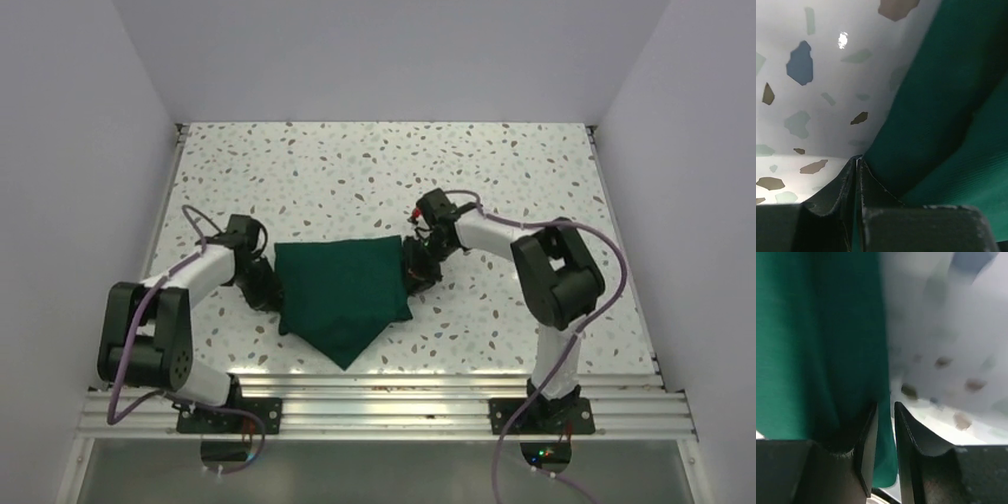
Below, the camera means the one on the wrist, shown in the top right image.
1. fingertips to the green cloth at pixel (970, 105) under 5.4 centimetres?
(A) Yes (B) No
B
